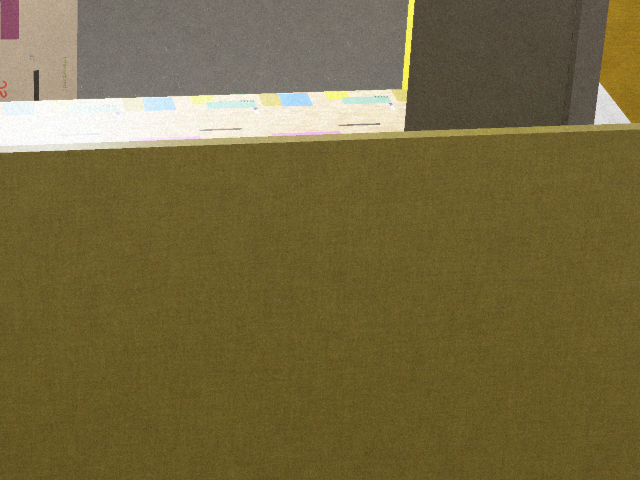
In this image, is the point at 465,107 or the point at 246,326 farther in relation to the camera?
the point at 465,107

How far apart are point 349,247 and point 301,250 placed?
0.213ft

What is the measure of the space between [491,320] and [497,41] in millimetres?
469

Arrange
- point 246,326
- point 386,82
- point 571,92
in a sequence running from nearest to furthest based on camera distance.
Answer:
point 246,326, point 571,92, point 386,82

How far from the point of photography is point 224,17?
6.547m

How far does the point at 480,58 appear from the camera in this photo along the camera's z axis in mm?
3254

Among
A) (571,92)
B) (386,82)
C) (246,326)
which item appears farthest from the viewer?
(386,82)

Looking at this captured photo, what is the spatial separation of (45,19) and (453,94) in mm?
1643

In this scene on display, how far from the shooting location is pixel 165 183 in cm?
279.5

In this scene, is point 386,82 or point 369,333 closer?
point 369,333

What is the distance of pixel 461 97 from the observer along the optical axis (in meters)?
3.293

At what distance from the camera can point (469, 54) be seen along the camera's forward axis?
3258 mm

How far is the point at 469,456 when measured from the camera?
10.145 ft

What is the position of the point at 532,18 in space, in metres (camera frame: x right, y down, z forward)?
(0.310, -0.324, 3.194)

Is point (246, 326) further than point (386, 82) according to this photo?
No

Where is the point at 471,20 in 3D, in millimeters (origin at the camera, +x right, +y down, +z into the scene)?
(224, -325, 3234)

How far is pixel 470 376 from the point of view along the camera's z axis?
9.938ft

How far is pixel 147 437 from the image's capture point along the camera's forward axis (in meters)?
2.968

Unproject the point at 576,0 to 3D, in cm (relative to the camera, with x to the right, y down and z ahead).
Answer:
(37.0, -34.6, 315.7)

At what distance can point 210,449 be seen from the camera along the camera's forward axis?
2998mm

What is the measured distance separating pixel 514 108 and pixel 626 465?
21.83 inches

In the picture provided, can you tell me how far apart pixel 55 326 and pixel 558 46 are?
0.867 meters

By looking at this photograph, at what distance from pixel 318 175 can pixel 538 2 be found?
1.765ft
